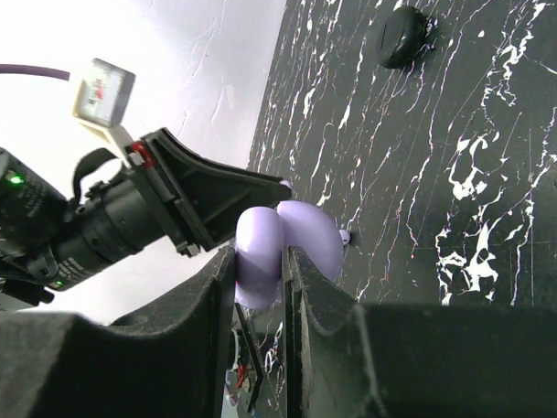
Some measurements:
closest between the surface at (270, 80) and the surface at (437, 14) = surface at (437, 14)
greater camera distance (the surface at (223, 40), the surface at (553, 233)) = surface at (223, 40)
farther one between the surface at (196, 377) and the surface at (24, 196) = surface at (24, 196)
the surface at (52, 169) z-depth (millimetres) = 693
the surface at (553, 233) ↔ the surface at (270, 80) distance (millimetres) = 612
